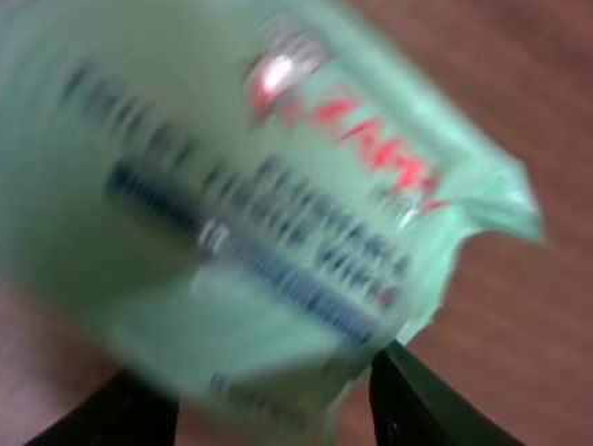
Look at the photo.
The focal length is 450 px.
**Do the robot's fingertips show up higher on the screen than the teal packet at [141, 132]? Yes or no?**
no

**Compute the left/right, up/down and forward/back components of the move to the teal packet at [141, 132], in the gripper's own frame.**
left: 26 mm, up: 46 mm and forward: 14 mm

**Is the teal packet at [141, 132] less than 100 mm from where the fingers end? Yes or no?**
yes

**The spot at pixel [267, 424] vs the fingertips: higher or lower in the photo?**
lower

